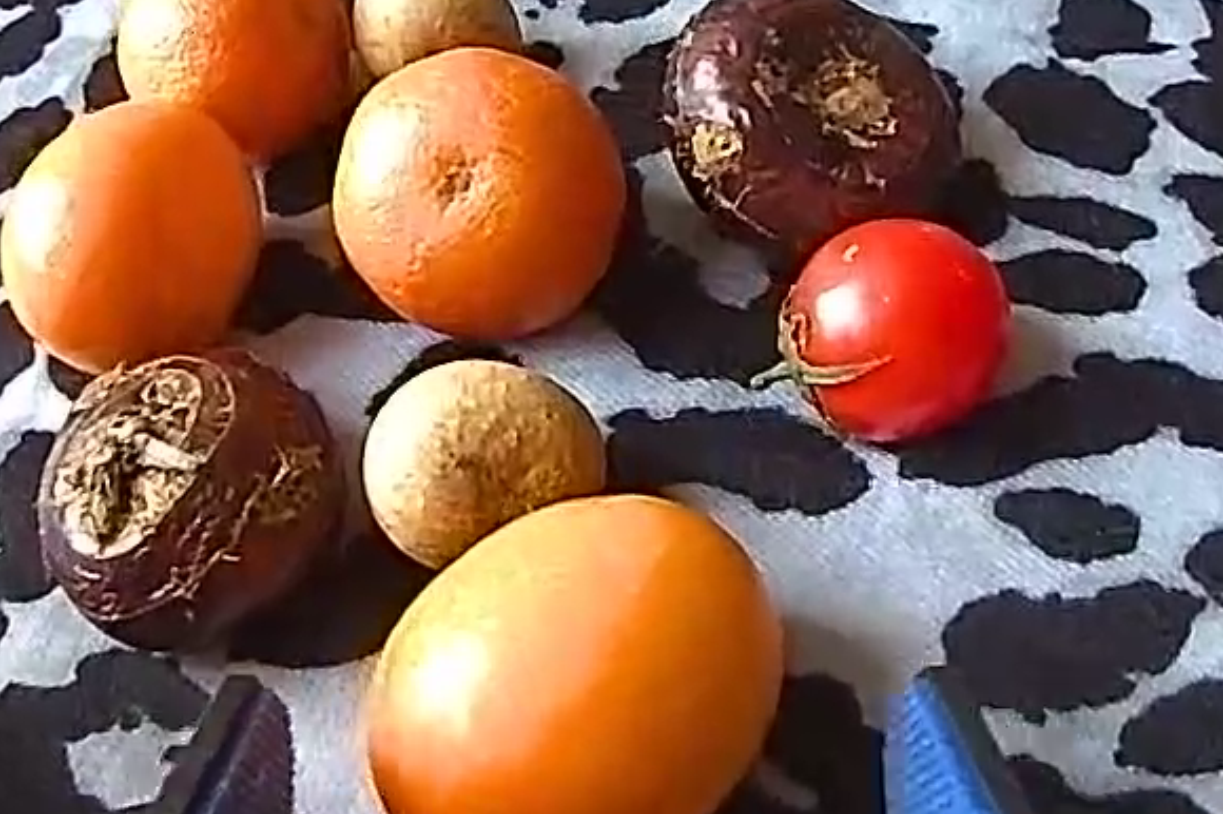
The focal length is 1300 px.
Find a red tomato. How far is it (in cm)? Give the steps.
Pixel: (899, 311)
Edges: (779, 330), (1006, 330)
Span in pixels = 1006 − 779 = 227 px
Physical span ≈ 2.8 cm
Depth = focal length × physical span ÷ span in pixels = 1300 × 2.8 ÷ 227 = 16.0 cm
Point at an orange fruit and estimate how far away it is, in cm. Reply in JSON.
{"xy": [572, 690], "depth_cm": 11.6}
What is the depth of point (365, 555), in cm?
16.3
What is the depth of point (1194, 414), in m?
0.158
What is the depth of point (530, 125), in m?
0.165
